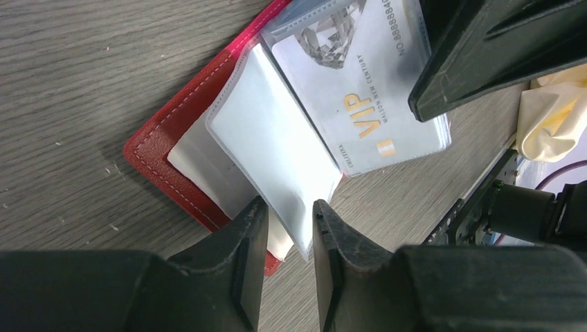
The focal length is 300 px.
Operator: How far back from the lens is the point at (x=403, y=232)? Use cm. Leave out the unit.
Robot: 26.3
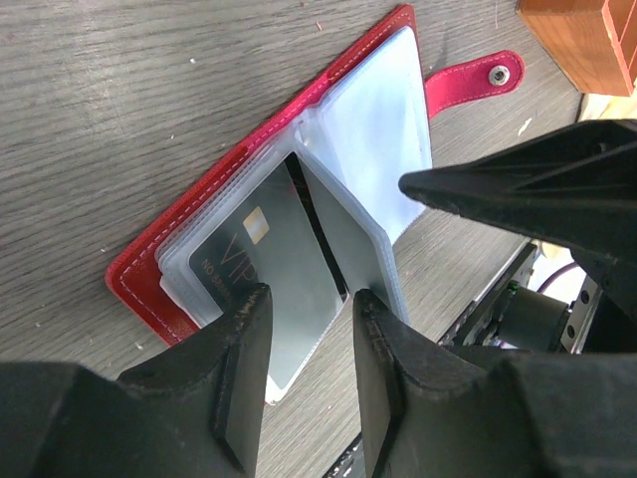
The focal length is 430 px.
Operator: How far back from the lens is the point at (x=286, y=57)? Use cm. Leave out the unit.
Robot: 14.0
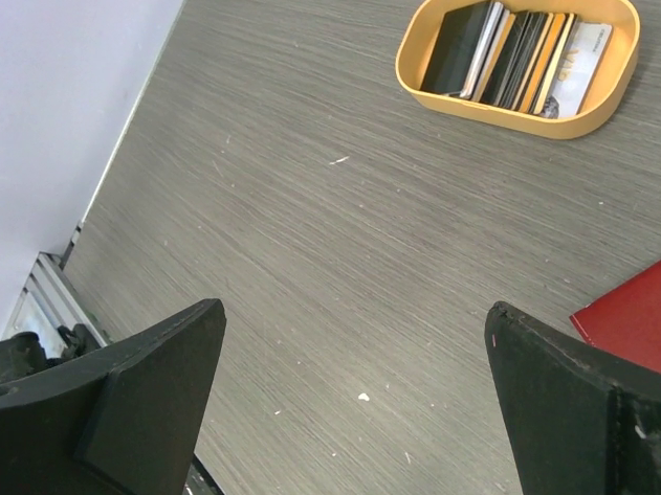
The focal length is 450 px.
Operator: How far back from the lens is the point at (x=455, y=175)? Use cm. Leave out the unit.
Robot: 40.2
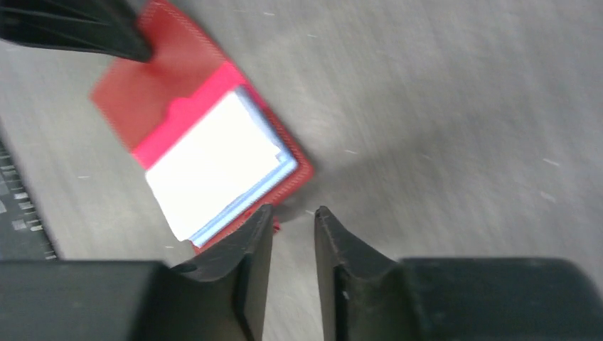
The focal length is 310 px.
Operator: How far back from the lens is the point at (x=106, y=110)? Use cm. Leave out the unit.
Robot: 23.6
